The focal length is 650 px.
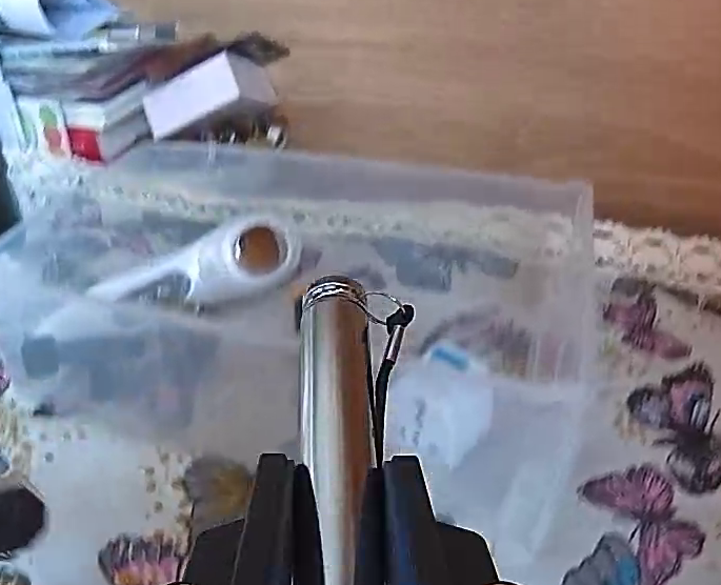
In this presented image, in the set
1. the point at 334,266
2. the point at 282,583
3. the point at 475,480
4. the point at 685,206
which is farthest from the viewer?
the point at 685,206

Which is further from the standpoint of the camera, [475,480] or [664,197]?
[664,197]

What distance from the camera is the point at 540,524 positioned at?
0.22 meters

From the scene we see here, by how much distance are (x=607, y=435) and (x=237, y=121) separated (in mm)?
318

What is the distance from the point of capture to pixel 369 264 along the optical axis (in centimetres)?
38.0

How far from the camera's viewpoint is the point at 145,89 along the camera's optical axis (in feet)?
1.38

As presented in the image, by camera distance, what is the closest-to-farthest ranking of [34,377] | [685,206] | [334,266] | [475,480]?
[475,480] → [34,377] → [334,266] → [685,206]

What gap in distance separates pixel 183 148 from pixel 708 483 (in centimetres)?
32.3

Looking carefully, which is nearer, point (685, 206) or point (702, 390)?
point (702, 390)

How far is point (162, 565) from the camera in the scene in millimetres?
209

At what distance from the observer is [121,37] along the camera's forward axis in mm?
424

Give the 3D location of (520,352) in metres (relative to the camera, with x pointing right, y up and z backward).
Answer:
(0.078, -0.029, -0.311)

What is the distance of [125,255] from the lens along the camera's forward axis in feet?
1.28

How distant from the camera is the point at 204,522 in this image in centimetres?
22.5

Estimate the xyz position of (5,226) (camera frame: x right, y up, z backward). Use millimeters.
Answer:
(-250, 49, -411)

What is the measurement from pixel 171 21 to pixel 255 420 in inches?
14.41

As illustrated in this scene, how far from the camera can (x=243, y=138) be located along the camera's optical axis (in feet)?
1.46

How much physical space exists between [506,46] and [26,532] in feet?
1.30

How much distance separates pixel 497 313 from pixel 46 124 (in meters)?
0.32

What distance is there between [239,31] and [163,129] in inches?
3.96

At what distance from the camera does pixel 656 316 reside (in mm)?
332

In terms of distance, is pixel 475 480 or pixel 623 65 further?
pixel 623 65

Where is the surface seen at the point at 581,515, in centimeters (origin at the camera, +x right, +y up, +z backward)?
(8.5, -8.3, -22.7)
